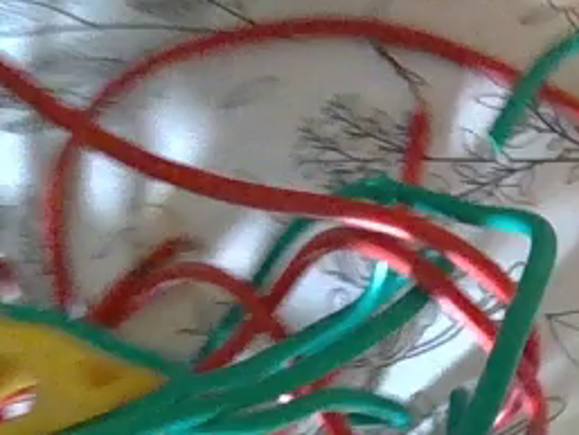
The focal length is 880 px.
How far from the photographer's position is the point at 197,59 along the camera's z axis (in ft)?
0.52

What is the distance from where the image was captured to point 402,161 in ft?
0.48

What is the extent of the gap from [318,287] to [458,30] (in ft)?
0.16

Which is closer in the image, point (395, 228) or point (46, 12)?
point (395, 228)

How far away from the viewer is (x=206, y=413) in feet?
0.43

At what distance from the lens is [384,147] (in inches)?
5.77

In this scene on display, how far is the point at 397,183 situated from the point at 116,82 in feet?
0.18

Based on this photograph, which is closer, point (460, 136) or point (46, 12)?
point (460, 136)

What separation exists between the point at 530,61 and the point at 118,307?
0.278 feet

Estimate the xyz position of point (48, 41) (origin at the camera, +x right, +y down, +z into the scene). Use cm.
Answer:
(-4.3, -3.2, 16.8)

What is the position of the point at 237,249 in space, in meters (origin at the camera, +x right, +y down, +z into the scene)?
(-0.009, 0.006, 0.157)

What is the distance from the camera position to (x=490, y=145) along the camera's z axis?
0.459 ft

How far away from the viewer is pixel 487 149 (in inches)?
5.52

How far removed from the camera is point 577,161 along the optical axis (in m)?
0.14

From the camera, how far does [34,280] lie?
172 millimetres

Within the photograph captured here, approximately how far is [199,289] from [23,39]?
56 mm

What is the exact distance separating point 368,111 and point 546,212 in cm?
3.4

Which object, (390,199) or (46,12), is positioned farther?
(46,12)

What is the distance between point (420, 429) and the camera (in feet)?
0.48

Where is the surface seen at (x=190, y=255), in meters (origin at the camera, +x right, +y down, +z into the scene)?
(-0.017, 0.007, 0.160)
